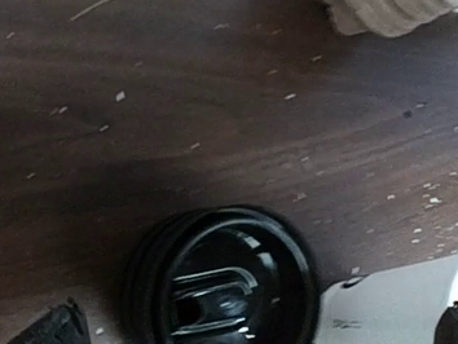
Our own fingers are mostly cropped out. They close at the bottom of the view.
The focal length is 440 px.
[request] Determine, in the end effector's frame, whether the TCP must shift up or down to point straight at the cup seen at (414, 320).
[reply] down
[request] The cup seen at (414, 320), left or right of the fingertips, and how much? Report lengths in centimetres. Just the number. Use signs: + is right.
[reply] 7.2
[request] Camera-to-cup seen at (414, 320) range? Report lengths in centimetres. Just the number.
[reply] 18.2
